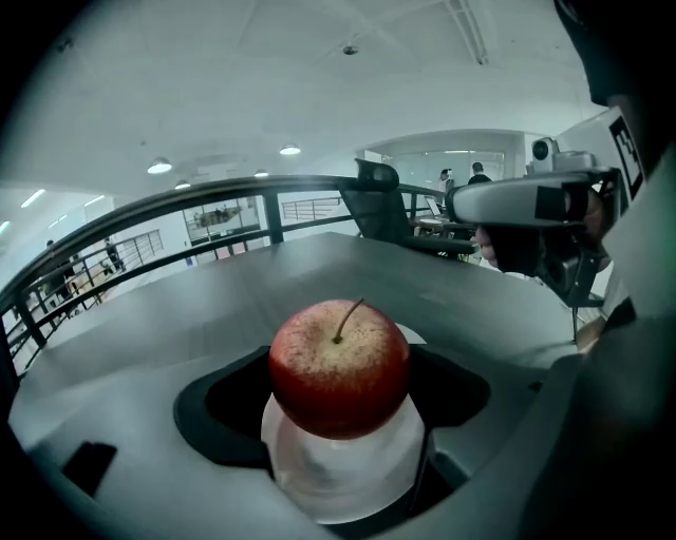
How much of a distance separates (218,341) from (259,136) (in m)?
5.459

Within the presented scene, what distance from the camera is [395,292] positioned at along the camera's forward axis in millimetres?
250

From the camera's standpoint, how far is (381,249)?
18.22 inches

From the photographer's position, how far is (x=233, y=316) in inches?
8.18

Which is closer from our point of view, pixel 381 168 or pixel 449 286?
pixel 449 286

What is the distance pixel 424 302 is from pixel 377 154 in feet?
16.646

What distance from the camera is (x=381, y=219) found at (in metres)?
0.851

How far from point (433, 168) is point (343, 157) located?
8.094ft

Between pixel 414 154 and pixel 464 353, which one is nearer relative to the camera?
pixel 464 353

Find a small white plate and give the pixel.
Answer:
[340, 480]

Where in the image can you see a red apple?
(338, 368)

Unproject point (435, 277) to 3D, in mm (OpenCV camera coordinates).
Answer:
(184, 17, 283)

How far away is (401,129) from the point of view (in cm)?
243.5

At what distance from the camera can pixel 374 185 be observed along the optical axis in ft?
2.669

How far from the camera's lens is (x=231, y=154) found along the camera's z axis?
150.32 inches

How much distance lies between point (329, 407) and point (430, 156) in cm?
525.4

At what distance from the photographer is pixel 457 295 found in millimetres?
223

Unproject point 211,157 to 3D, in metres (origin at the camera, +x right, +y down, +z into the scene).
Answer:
(-3.907, -3.401, 3.463)

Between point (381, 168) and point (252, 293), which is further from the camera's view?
point (381, 168)
